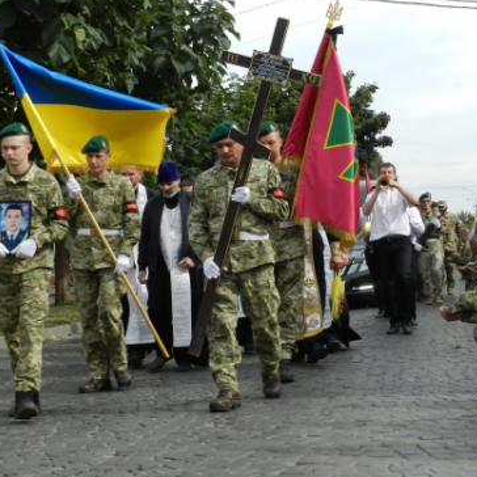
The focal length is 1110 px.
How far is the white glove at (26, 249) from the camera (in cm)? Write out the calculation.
Opposite edges: (12, 251), (36, 251)
Physical span ≈ 16.1 cm
Apparent span = 36 - 12 = 24 px
Depth = focal length · physical span / apparent span = 1110 · 16.1 / 24 = 744.6 cm
